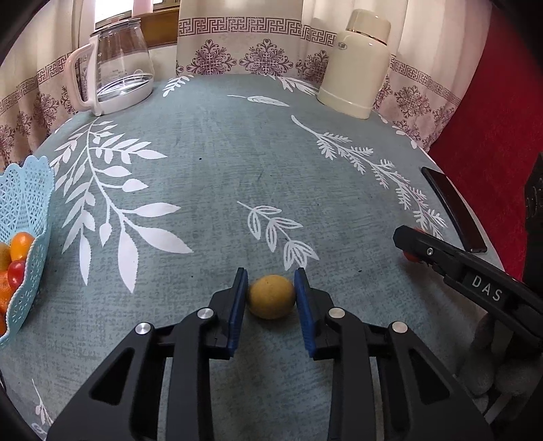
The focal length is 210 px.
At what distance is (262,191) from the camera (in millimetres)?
186

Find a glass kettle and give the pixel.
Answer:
(116, 77)

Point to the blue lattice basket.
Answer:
(25, 217)

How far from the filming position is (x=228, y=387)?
0.282 feet

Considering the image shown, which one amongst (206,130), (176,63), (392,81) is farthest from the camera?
(392,81)

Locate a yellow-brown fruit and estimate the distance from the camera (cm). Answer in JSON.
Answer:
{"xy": [270, 297], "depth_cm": 10.5}

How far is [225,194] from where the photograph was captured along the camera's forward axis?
178 mm

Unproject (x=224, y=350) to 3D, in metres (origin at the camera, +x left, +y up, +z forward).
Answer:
(0.016, -0.045, 0.062)

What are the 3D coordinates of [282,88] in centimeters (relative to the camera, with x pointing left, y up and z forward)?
(-3.1, 30.6, 40.4)

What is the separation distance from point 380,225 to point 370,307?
86mm

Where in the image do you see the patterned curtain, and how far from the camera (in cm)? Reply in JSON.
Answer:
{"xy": [237, 44], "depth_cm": 41.1}

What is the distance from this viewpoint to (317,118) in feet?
1.014

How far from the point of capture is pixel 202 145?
21.8 centimetres

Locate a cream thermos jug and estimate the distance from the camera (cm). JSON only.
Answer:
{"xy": [355, 63], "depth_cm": 28.9}

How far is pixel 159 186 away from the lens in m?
0.172

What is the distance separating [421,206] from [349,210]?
124 millimetres

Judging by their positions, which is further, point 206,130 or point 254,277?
point 206,130

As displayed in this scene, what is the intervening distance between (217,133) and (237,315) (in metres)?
0.220

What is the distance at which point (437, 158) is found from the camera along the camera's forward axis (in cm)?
82.8

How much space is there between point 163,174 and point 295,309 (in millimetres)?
168

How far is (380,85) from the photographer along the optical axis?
331 millimetres

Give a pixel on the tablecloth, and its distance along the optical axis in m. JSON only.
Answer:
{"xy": [210, 162], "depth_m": 0.202}

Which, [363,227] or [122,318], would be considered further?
[363,227]
